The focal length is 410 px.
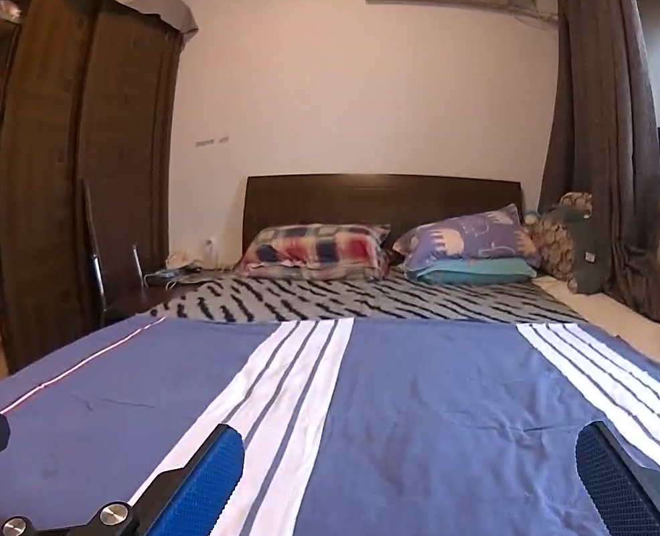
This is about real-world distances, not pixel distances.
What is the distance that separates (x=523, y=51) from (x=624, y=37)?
0.86 m

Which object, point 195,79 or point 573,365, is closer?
point 573,365

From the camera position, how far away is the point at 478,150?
6.720 ft

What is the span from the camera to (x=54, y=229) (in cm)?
151.9

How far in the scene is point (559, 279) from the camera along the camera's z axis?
1.65 metres

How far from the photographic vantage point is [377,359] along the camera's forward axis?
82.0 cm

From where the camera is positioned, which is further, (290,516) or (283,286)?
(283,286)

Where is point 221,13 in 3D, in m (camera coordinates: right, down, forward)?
(-0.746, -1.593, 2.172)

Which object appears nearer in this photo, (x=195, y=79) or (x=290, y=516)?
(x=290, y=516)

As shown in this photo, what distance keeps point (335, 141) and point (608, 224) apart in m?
1.43

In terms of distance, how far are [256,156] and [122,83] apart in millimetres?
887

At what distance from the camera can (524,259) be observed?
1.70 meters

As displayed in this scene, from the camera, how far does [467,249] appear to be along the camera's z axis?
1719 mm

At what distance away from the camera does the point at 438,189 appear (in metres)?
2.06

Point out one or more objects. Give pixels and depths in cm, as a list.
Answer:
- blue blanket [441, 478]: 40.6 cm

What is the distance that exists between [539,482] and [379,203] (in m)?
1.82

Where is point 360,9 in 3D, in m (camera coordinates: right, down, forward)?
(0.103, -1.500, 2.046)

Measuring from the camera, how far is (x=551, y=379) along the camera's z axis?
68.6 centimetres
